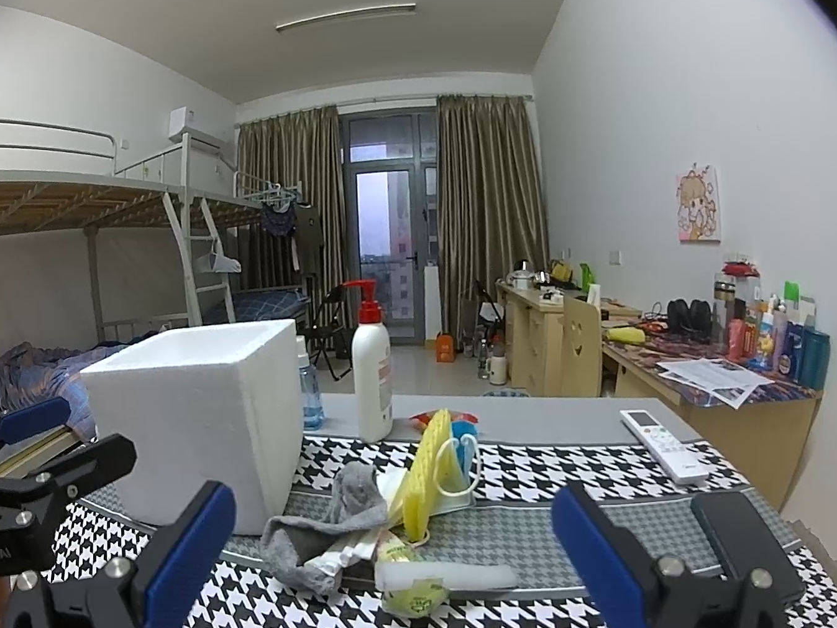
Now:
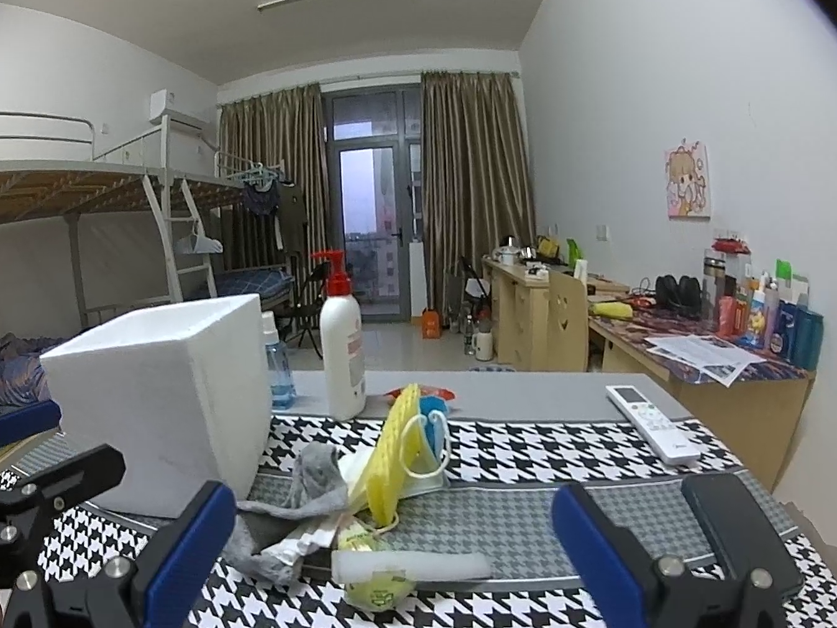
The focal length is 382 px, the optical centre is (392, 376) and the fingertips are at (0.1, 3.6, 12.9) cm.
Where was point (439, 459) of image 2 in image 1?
[468, 479]
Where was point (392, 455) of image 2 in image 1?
[427, 475]
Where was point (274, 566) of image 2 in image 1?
[318, 577]
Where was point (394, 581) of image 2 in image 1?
[433, 588]
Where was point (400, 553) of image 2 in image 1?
[436, 564]
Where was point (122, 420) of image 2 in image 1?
[166, 438]
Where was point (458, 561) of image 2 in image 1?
[487, 572]
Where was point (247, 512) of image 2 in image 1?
[291, 526]
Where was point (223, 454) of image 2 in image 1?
[265, 473]
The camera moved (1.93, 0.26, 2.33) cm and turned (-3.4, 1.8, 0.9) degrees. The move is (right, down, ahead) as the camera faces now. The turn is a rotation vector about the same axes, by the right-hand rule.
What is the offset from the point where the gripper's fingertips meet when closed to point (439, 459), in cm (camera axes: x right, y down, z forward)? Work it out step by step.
Same point in image 1: (468, 479)
Lens distortion: too large to triangulate
Depth by eye ≈ 29.9 cm
Right of the camera ≈ 3.8 cm
Down from the camera ≈ 6.6 cm
From the fingertips = (right, down, depth) − fingertips = (3.8, 6.6, 29.9) − (0.1, 3.6, 12.9) = (3.7, 3.0, 17.0) cm
Is that point where the fingertips would close? no
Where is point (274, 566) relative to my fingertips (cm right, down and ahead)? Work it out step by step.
Same point in image 1: (318, 577)
Lens distortion: too large to triangulate
Depth by eye ≈ 21.7 cm
Right of the camera ≈ -7.6 cm
Down from the camera ≈ 12.4 cm
From the fingertips = (right, down, depth) − fingertips = (-7.6, 12.4, 21.7) − (0.1, 3.6, 12.9) = (-7.7, 8.8, 8.8) cm
Is that point where the fingertips would close? no
